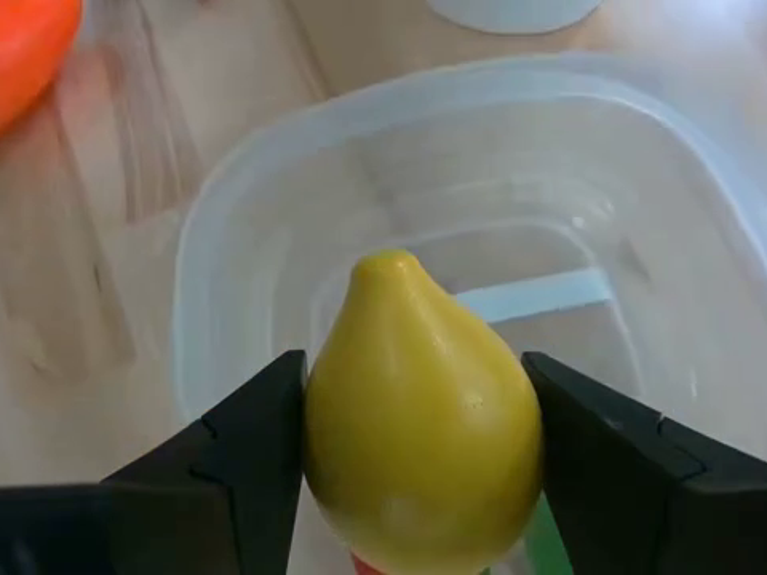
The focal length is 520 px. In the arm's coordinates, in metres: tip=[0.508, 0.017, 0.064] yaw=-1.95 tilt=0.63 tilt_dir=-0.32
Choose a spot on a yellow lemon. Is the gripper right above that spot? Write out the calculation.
Yellow lemon: at (419, 424)
Spot straight below the gripper: (427, 374)
Offset right in the image ≈ -0.002 m
Offset up in the image ≈ -0.011 m
Image right, in the arm's axes = (cos(yaw), sin(yaw)) = (cos(-1.95), sin(-1.95)) = (-0.370, -0.929)
Image up, in the arm's axes = (-sin(yaw), cos(yaw)) = (0.929, -0.370)
Move = offset right × image right + offset up × image up = -0.002 × (-0.370, -0.929) + (-0.011) × (0.929, -0.370) = (-0.009, 0.006) m
New position = tip + move = (0.508, 0.017) + (-0.009, 0.006) = (0.499, 0.023) m
Length of the move = √((-0.009)² + 0.006²) = 0.011 m
Lined up (within 0.02 m)? 0.011 < 0.02, so yes
